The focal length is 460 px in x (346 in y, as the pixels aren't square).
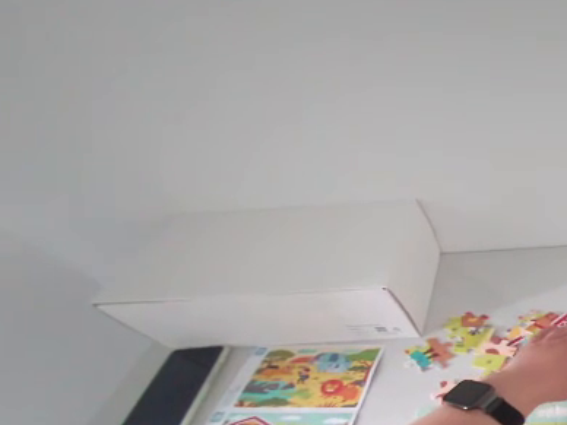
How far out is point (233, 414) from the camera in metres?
0.619

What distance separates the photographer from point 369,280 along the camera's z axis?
0.709 m

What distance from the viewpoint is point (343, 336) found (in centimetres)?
65.3

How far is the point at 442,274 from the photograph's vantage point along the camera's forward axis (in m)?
0.713

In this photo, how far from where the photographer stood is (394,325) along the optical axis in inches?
24.24

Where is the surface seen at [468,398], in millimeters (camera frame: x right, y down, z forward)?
(120, 189, 345)

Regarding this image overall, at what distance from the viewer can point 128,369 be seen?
76.5 centimetres

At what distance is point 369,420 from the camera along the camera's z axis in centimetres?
51.5

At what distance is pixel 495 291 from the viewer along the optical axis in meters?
0.632

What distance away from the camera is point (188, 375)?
28.14 inches
